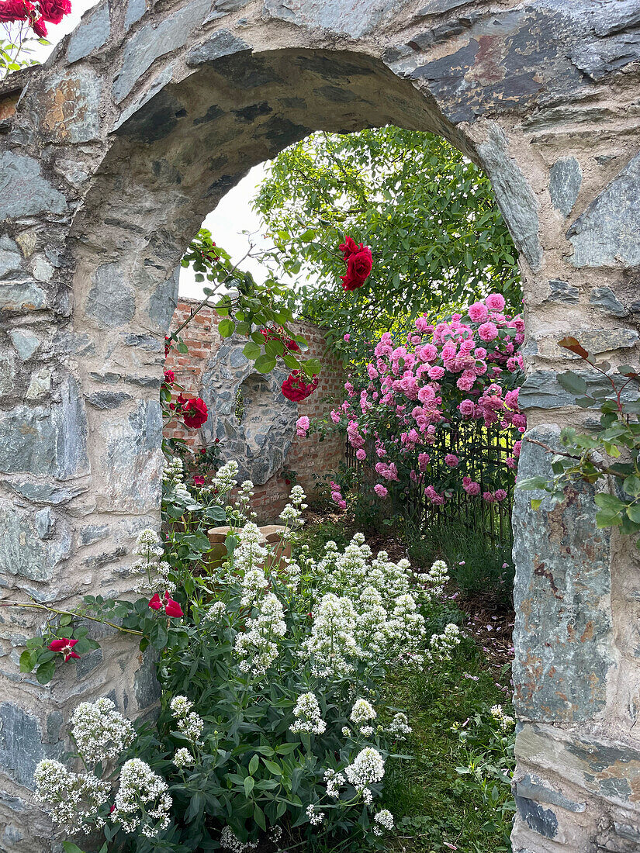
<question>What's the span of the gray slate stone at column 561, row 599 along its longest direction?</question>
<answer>2.3 ft.</answer>
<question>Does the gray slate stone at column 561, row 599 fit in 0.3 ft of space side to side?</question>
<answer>No.</answer>
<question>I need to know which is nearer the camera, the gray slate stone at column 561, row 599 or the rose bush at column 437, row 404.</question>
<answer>The gray slate stone.</answer>
